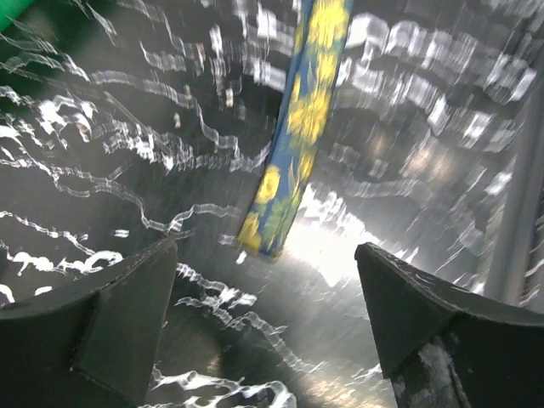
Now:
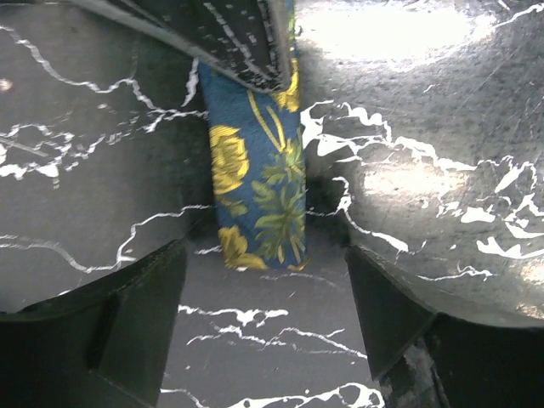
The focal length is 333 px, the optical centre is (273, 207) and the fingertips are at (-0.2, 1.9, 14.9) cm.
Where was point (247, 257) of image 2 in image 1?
[254, 237]
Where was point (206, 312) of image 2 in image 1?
[204, 279]
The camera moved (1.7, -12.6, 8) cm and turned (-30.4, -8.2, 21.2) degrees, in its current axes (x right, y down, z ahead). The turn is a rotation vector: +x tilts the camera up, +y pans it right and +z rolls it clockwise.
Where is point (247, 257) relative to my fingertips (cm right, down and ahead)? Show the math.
In image 1: (254, 237)
Lens distortion: small
With the camera's turn undone = (254, 237) rotated by (30.4, 8.2, -21.2) degrees = (280, 50)
Parallax in y = 50 − 257 = -207 px
Pixels from centre = 50 − 207 = -157 px
Depth = (focal length × move down − pixels from centre × move ahead) ÷ parallax = (333 × (-12.6) − (-157) × 8) ÷ (-207) = (-4195.8 − (-1256)) ÷ (-207) = -2939.8 ÷ (-207) = 14.2 cm
Right of the camera = (x − centre x) × depth ÷ focal length = (247 − 273) × 14.2 ÷ 333 = -1.1 cm
Down from the camera = (y − centre y) × depth ÷ focal length = (257 − 207) × 14.2 ÷ 333 = 2.1 cm
From the fingertips = (right, down, depth) − fingertips = (-1.1, 2.1, 14.2) − (-0.2, 1.9, 14.9) = (-0.9, 0.2, -0.7) cm
If I closed now, would that point be between the fingertips? yes
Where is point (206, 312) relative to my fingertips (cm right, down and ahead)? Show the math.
In image 1: (204, 279)
Lens distortion: small
With the camera's turn undone = (204, 279) rotated by (30.4, 8.2, -21.2) degrees = (249, 113)
Parallax in y = 113 − 312 = -199 px
Pixels from centre = 113 − 207 = -94 px
Depth = (focal length × move down − pixels from centre × move ahead) ÷ parallax = (333 × (-12.6) − (-94) × 8) ÷ (-199) = (-4195.8 − (-752)) ÷ (-199) = -3443.8 ÷ (-199) = 17.3 cm
Right of the camera = (x − centre x) × depth ÷ focal length = (206 − 273) × 17.3 ÷ 333 = -3.5 cm
Down from the camera = (y − centre y) × depth ÷ focal length = (312 − 207) × 17.3 ÷ 333 = 5.5 cm
From the fingertips = (right, down, depth) − fingertips = (-3.5, 5.5, 17.3) − (-0.2, 1.9, 14.9) = (-3.3, 3.6, 2.4) cm
If I closed now, would that point be between the fingertips? no
